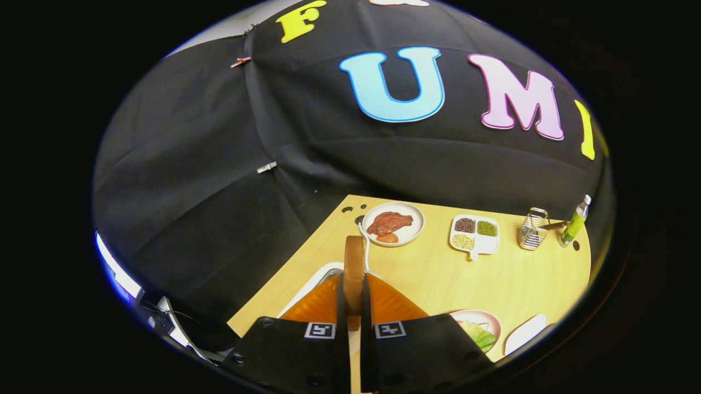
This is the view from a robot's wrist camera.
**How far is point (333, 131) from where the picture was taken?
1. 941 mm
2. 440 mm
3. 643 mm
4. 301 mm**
3

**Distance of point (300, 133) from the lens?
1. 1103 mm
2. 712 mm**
2

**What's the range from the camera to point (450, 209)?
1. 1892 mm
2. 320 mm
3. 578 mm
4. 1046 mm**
3

